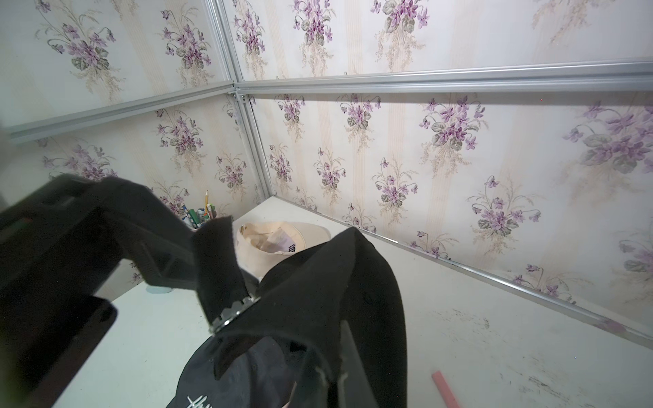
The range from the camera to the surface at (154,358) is 45.2 cm.
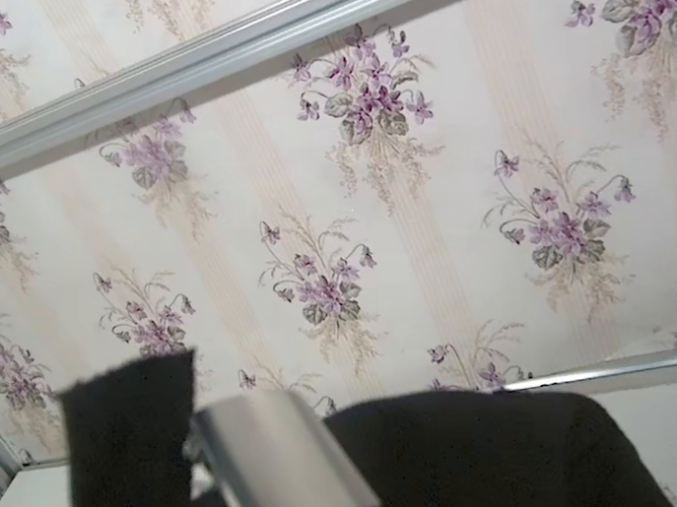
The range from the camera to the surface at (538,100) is 52.5 cm.
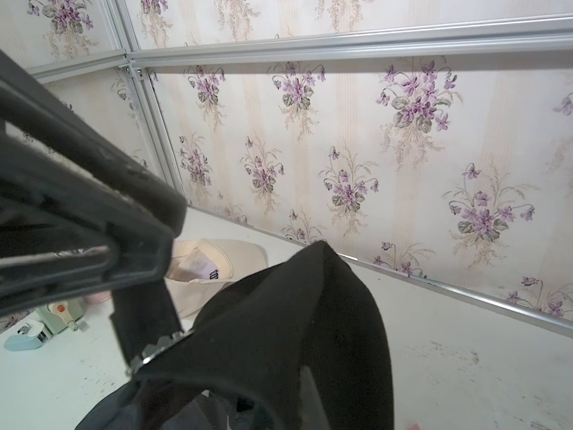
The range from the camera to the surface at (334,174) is 62.3 cm.
